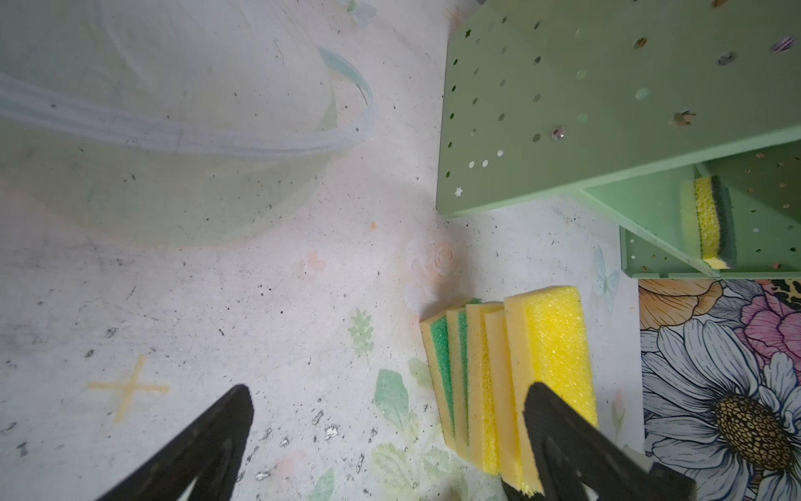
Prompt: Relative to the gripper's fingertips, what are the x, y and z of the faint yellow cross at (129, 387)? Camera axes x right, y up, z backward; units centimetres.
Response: [-13.9, -2.2, -5.6]

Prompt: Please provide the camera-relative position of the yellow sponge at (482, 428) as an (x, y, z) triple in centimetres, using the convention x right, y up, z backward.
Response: [7.0, -13.3, -21.4]

